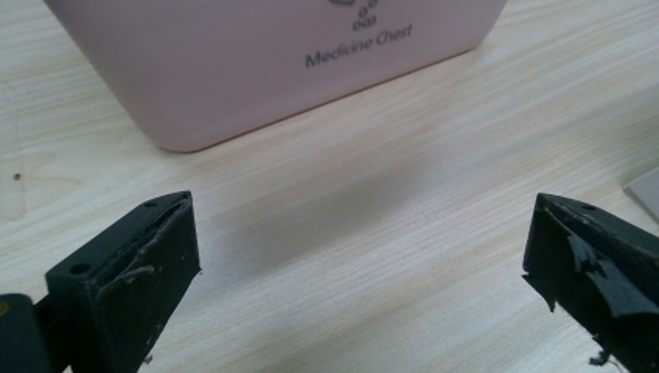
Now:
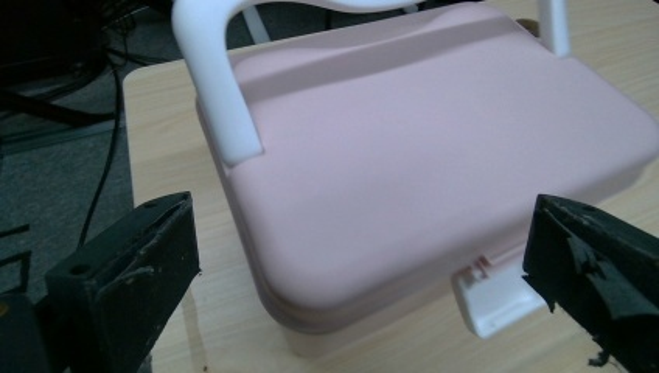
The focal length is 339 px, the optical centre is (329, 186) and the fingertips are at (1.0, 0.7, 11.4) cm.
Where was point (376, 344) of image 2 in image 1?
[283, 139]
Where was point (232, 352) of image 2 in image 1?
[64, 156]
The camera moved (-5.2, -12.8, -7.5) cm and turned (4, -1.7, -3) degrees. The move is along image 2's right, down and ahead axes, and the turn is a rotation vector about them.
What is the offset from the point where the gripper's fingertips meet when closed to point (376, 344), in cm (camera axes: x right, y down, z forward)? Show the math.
Match in image 1: (283, 139)
Lens distortion: small
With the camera's turn undone = (283, 139) rotated by (-4, 1.7, 3) degrees = (295, 161)
Shift in y = 161 - 344 = -183 px
Pixels from centre = 161 - 186 = -25 px
Depth = (focal length * move down - pixels from centre * move ahead) / shift = (339 * (-12.8) - (-25) * (-7.5)) / (-183) = (-4339.2 - 187.5) / (-183) = -4526.7 / (-183) = 24.7 cm
Right of the camera = (x - centre x) * depth / focal length = (376 - 329) * 24.7 / 339 = 3.4 cm
Down from the camera = (y - centre y) * depth / focal length = (344 - 186) * 24.7 / 339 = 11.5 cm
From the fingertips = (right, down, depth) - fingertips = (3.4, 11.5, 24.7) - (1.0, 0.7, 11.4) = (2.4, 10.8, 13.3) cm
Between the fingers? no
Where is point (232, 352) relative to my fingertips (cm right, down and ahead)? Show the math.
Match in image 1: (64, 156)
Lens distortion: small
With the camera's turn undone = (64, 156) rotated by (-4, 1.7, 3) degrees = (82, 167)
Shift in y = 167 - 352 = -185 px
Pixels from centre = 167 - 186 = -19 px
Depth = (focal length * move down - pixels from centre * move ahead) / shift = (339 * (-12.8) - (-19) * (-7.5)) / (-185) = (-4339.2 - 142.5) / (-185) = -4481.7 / (-185) = 24.2 cm
Right of the camera = (x - centre x) * depth / focal length = (232 - 329) * 24.2 / 339 = -6.9 cm
Down from the camera = (y - centre y) * depth / focal length = (352 - 186) * 24.2 / 339 = 11.9 cm
From the fingertips = (right, down, depth) - fingertips = (-6.9, 11.9, 24.2) - (1.0, 0.7, 11.4) = (-7.9, 11.2, 12.8) cm
Between the fingers? no
